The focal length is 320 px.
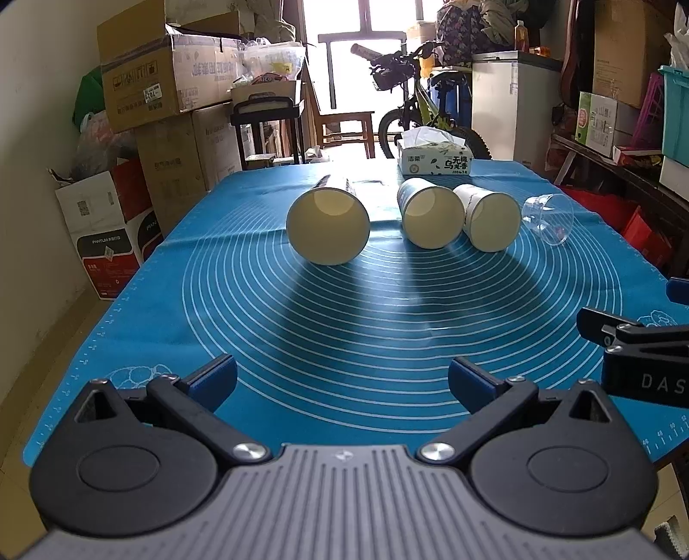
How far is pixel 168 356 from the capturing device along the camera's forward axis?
0.226m

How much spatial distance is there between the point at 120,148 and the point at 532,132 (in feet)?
5.447

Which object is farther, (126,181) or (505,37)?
(505,37)

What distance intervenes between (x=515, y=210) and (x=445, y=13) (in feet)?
6.757

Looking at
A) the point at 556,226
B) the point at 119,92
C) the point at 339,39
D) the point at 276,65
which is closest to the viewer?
the point at 556,226

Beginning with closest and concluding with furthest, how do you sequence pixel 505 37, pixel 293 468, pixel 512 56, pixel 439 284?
pixel 293 468, pixel 439 284, pixel 512 56, pixel 505 37

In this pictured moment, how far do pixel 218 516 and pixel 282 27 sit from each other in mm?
1939

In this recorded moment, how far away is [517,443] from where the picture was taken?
0.184 ft

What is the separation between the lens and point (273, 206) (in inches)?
18.23

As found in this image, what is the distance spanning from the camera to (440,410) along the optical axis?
0.179 m

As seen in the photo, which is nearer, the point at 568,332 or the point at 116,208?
the point at 568,332

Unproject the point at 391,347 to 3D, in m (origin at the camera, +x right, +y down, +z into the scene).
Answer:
(0.032, 0.048, 0.226)

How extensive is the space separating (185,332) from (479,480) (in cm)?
25.8

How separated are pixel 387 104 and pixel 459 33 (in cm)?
121.7

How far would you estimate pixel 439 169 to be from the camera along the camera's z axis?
0.536 metres

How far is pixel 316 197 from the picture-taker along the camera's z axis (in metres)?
0.283

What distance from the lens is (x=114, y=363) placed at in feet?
0.710

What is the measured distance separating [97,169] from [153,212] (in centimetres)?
26.2

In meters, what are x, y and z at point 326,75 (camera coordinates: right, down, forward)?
(-0.189, -1.920, 2.565)

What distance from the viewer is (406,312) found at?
10.04 inches

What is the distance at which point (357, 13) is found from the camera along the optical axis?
218.3 centimetres

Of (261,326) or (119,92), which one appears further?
(119,92)

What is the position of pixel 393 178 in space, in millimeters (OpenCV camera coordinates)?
(83, -179, 537)
